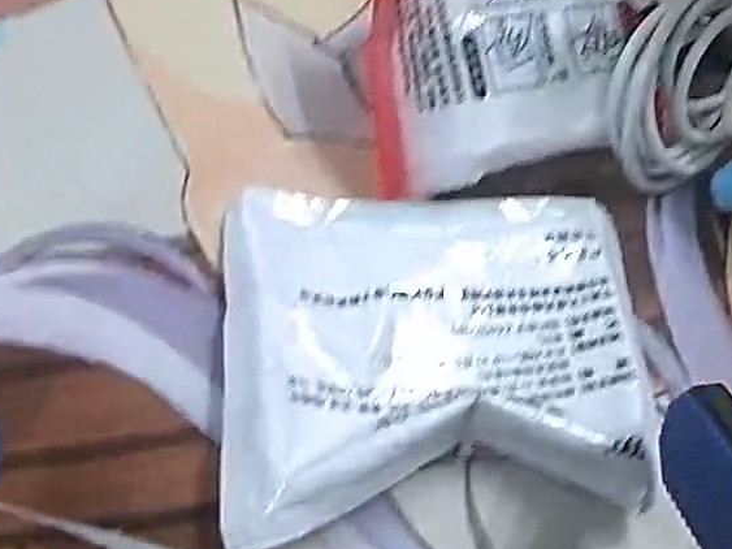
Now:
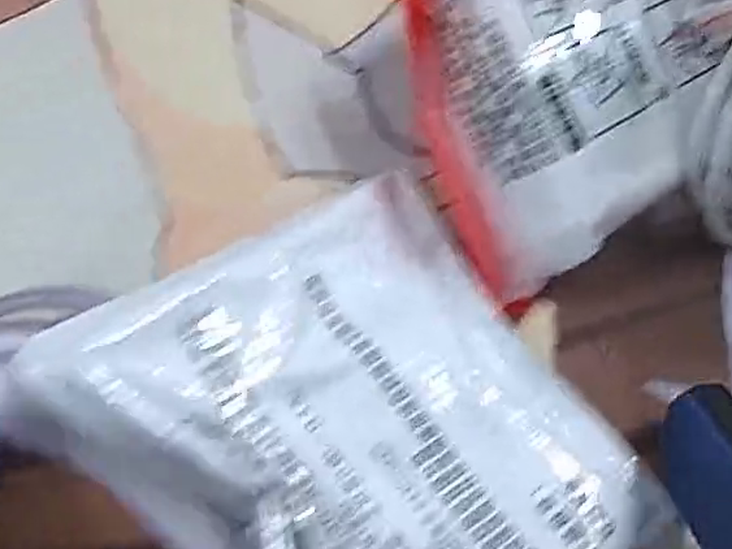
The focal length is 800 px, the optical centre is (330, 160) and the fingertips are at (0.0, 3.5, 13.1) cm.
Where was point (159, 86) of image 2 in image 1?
[173, 65]
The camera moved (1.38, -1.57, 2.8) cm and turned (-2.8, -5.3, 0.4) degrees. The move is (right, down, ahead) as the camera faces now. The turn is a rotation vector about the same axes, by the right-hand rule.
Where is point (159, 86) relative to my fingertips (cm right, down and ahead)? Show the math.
Same point in image 1: (173, 65)
Lens distortion: small
Without the rotation = (173, 65) rotated by (2.8, 5.3, -0.4) degrees = (247, 27)
Disparity in x = 247 - 159 = 88 px
Pixels from centre = 247 - 330 = -83 px
Depth = (focal length * move right - pixels from centre * move ahead) / disparity = (800 * 1.38 - (-83) * 2.8) / 88 = (1104 - (-232.4)) / 88 = 1336.4 / 88 = 15.2 cm
Right of the camera = (x - centre x) * depth / focal length = (159 - 330) * 15.2 / 800 = -3.2 cm
Down from the camera = (y - centre y) * depth / focal length = (86 - 160) * 15.2 / 800 = -1.4 cm
From the fingertips = (right, down, depth) - fingertips = (-3.2, -1.4, 15.2) - (0.0, 3.5, 13.1) = (-3.2, -4.9, 2.1) cm
Between the fingers? no
